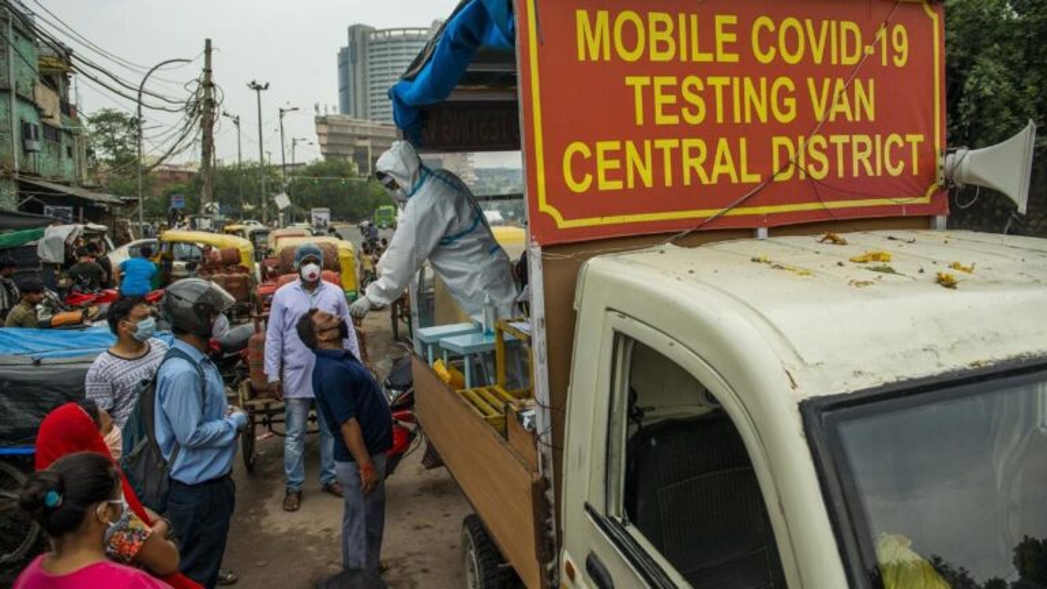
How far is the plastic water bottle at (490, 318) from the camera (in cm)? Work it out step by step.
Edge pixels: (488, 295), (488, 336)
Real size ≈ 26.3 cm
Size in pixels = 336 - 295 = 41 px
Focal length ≈ 720 px
Distance = focal length · real size / size in pixels = 720 · 26.3 / 41 = 461.9 cm
